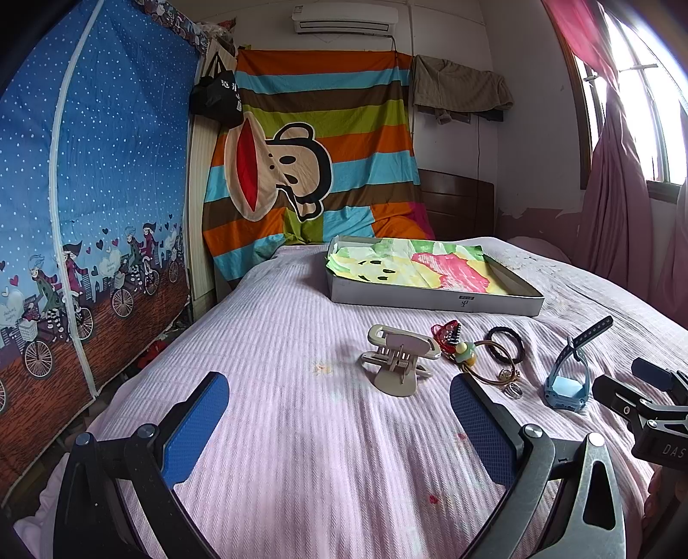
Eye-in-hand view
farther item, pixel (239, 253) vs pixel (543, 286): Pixel (239, 253)
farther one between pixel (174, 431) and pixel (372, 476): Pixel (372, 476)
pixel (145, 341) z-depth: 767 mm
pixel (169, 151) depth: 774 mm
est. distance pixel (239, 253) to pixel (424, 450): 1356 mm
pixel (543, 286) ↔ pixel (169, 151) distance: 1286 mm
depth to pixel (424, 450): 140 mm
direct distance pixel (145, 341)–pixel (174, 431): 966 mm
